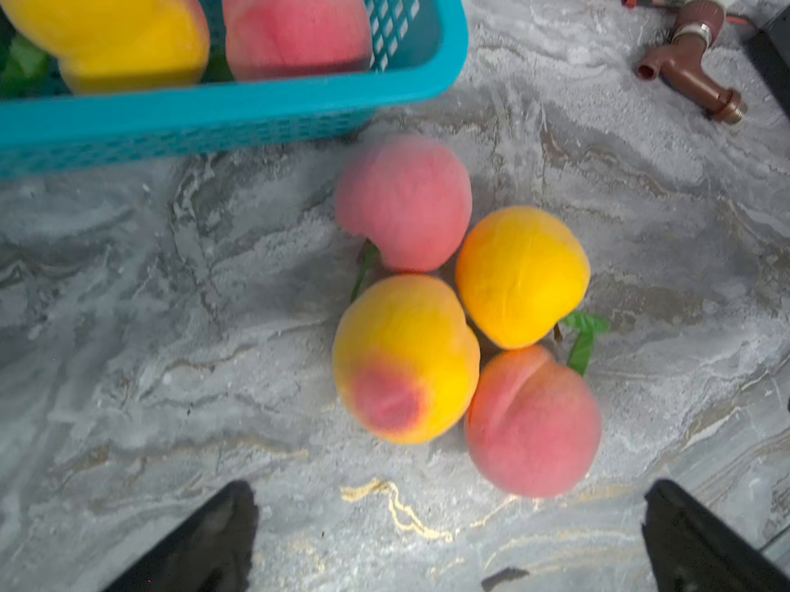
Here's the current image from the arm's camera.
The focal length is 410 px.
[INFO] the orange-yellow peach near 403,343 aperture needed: 7 cm
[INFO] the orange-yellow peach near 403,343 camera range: 19 cm
